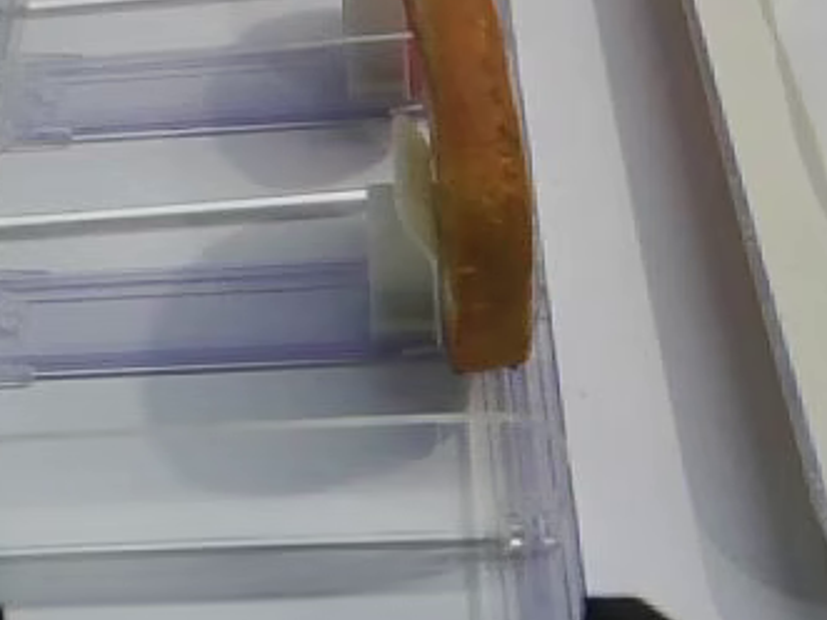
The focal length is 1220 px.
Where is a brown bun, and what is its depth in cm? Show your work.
Location: (478, 161)
Endpoints: (437, 174), (526, 164)
Apparent size = sqrt((526 - 437)^2 + (174 - 164)^2) = 90 px
Actual size: about 1.9 cm
Depth = focal length * actual size / apparent size = 1220 * 1.9 / 90 = 25.8 cm
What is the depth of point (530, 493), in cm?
31.7
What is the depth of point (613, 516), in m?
0.311
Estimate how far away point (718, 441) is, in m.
0.320
